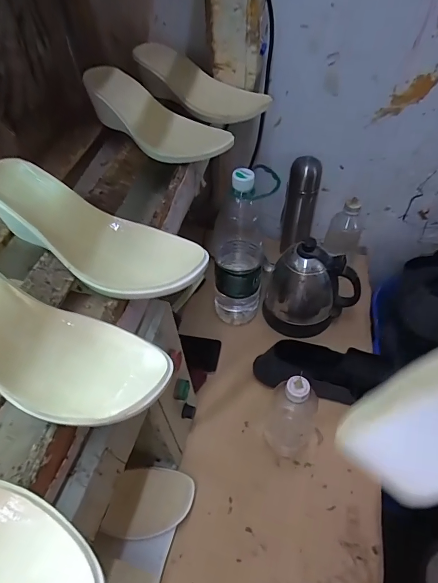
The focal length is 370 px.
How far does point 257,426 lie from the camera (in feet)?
2.019

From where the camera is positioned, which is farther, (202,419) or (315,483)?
(202,419)

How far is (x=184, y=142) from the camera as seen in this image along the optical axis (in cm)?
54.7

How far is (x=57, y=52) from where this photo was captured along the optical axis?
23.13 inches

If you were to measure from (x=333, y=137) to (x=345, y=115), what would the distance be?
0.147 feet

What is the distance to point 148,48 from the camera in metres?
0.592

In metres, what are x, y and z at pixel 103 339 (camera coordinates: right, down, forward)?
(-0.098, 0.041, 0.311)

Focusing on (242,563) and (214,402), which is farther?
(214,402)

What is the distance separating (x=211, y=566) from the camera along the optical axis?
49.4cm

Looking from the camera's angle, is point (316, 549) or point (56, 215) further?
point (316, 549)

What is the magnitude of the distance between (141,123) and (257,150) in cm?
26.6

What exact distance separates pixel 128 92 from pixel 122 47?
0.191 m

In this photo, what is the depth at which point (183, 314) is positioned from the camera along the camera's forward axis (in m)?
0.751

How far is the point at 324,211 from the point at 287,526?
0.618 m

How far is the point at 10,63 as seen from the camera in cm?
49.5

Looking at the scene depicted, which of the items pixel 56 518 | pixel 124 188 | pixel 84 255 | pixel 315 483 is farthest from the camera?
pixel 315 483

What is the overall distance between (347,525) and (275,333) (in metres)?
0.339

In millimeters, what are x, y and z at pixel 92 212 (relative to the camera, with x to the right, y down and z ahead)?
(-129, -80, 379)

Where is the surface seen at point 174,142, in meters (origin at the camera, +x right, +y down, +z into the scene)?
(-0.066, -0.222, 0.552)

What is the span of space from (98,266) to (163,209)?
0.126 meters

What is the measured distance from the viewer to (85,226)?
371mm

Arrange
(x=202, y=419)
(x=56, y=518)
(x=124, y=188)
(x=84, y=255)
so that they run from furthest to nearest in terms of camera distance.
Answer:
(x=202, y=419), (x=124, y=188), (x=84, y=255), (x=56, y=518)

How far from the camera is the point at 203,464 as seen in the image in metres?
0.572
